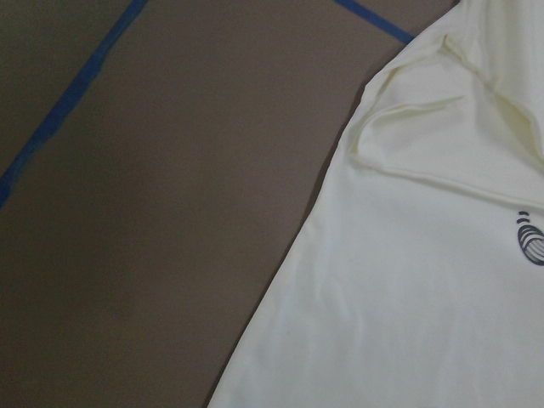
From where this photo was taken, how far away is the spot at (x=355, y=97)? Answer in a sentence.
It's about 11.0 inches away.

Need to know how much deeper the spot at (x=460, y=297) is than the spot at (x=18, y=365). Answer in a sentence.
My estimate is 2.5 inches.

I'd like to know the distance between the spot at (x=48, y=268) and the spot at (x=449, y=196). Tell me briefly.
Straight line: 10.2 inches.

